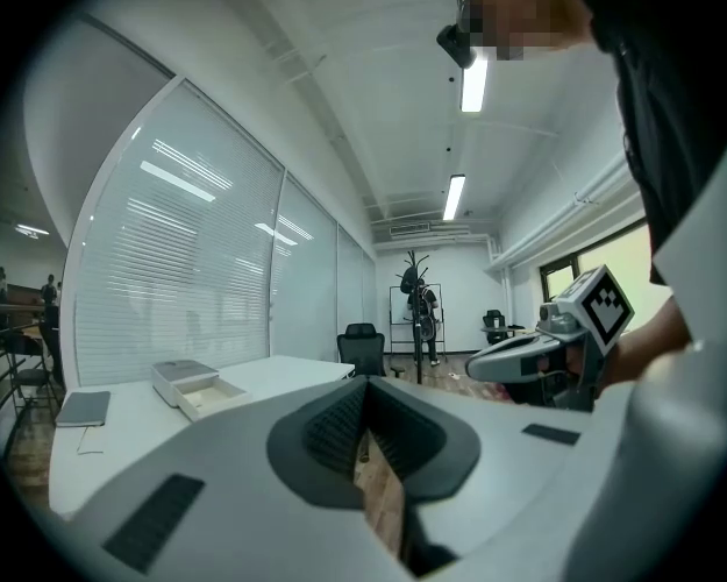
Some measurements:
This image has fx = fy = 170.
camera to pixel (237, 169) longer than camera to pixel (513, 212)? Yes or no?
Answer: no
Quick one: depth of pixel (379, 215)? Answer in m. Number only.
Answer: 3.84
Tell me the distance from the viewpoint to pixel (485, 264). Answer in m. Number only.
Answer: 3.41
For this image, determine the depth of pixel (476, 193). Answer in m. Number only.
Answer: 2.76
